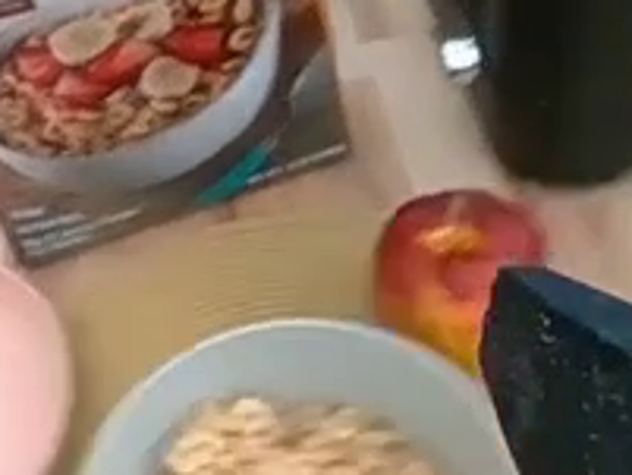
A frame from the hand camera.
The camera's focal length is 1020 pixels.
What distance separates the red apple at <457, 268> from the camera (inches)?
17.1 in.

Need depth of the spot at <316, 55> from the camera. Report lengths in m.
0.520 m.

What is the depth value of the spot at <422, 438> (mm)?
451 mm.

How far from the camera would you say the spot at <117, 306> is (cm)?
54.3 cm.

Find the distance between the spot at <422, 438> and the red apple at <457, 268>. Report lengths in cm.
7.3 cm.

